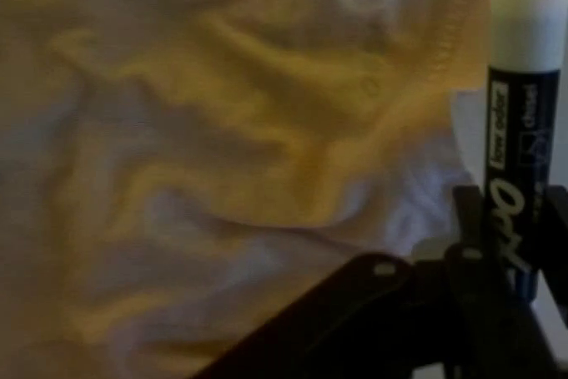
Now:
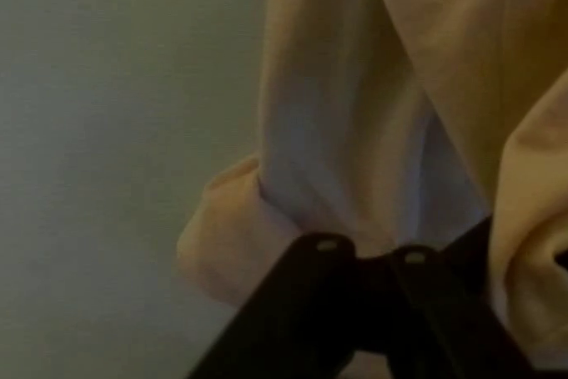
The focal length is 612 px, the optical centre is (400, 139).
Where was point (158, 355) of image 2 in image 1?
out of view
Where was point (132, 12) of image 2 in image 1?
out of view
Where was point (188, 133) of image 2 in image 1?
out of view
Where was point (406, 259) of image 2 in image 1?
on the gripper
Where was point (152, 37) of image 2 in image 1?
out of view
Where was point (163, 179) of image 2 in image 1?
out of view
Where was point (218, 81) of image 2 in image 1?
out of view
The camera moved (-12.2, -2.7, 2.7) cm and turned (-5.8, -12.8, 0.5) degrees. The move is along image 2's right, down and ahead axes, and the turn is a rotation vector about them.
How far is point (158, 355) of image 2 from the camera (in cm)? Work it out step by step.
Match in image 1: out of view, so can't triangulate
Estimated depth ≈ 33.7 cm
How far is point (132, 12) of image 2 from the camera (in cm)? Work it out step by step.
Match in image 1: out of view, so can't triangulate
Estimated depth ≈ 25.3 cm
